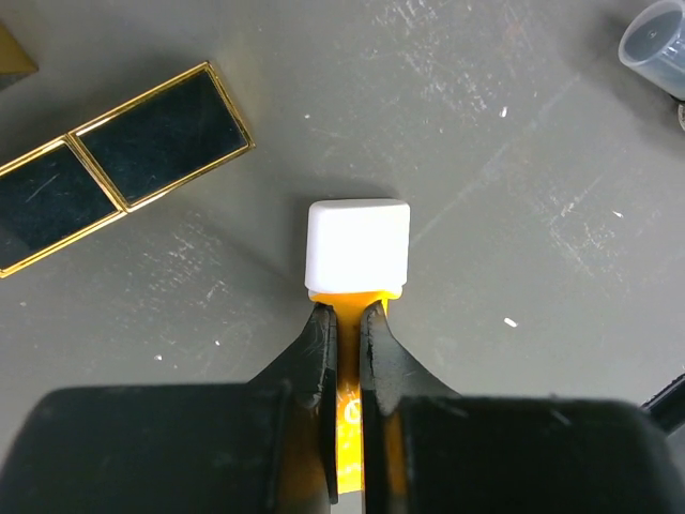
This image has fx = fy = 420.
If the white cap seen at x=358, y=238 should be pushed toward the black-gold palette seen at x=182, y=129, do the fingers go on its right or left side in the camera image?

right

If the white cap seen at x=358, y=238 were nudged slightly to the left from the camera's view, would the white cap seen at x=358, y=238 and the black-gold palette end up further apart or closer together?

closer together

